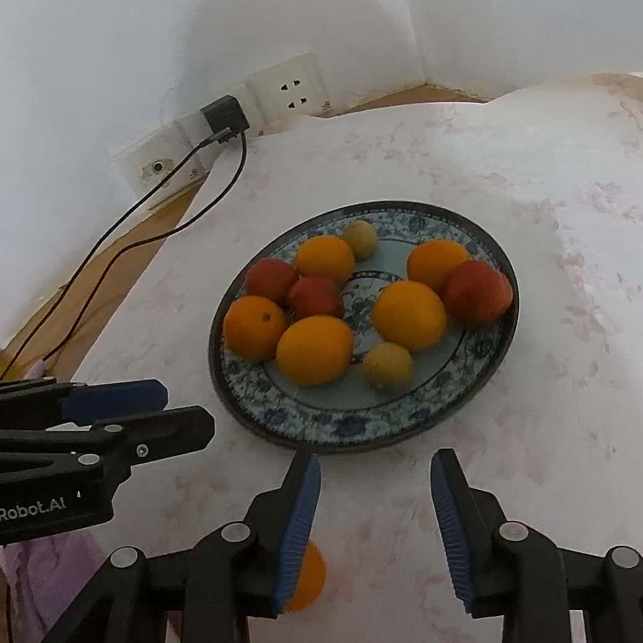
If a robot mixed up left and right and fetched what it thought was the left one of the small yellow fruit at (388,367) and the orange fruit at (254,324) in this image, which would it bring, the small yellow fruit at (388,367) or the orange fruit at (254,324)? -> the small yellow fruit
If the small yellow fruit at (388,367) started tipping sideways toward the orange fruit at (254,324), which side of the small yellow fruit at (388,367), left or right as the camera sees it, would need a brace? -> left
